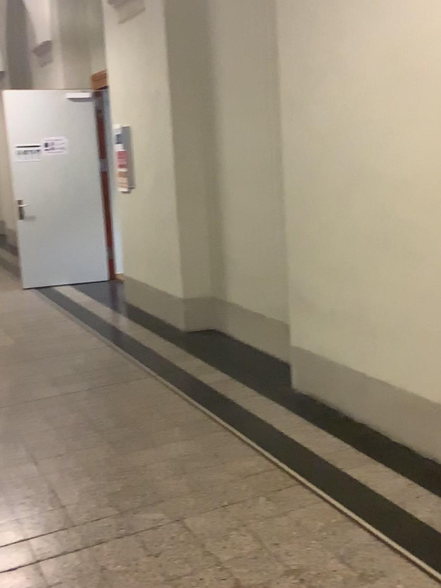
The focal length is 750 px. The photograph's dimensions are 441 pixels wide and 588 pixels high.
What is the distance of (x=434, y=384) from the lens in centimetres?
361

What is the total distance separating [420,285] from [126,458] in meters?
1.72

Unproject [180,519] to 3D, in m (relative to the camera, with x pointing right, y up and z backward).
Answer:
(-0.17, -0.95, -3.26)

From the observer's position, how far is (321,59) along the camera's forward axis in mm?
4085

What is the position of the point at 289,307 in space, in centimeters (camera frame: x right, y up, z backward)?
(45, -8, -482)

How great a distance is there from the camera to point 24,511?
343cm

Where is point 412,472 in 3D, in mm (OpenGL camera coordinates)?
(901, -833, -3527)

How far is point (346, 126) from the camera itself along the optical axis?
397cm

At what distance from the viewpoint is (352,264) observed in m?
4.10

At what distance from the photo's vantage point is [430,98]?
11.0 feet

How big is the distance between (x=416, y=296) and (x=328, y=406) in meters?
1.10

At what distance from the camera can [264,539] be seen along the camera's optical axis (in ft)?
10.0

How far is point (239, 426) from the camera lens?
425 cm

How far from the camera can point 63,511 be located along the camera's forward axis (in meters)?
3.40
